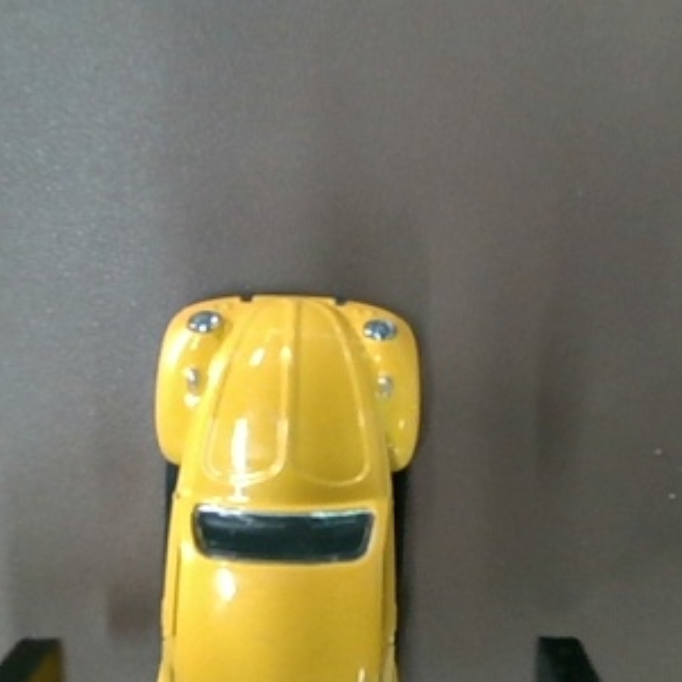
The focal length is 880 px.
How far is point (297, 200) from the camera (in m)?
0.172
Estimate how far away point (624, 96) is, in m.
0.174
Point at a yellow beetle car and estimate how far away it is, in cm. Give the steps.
Pixel: (282, 558)
Opposite edges: (166, 576), (394, 579)
Apparent size = √((394 - 166)² + (579 - 576)²) = 228 px
Physical size ≈ 3.9 cm
Depth = focal length · physical size / apparent size = 880 · 3.9 / 228 = 15.1 cm
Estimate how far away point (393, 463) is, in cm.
15.8
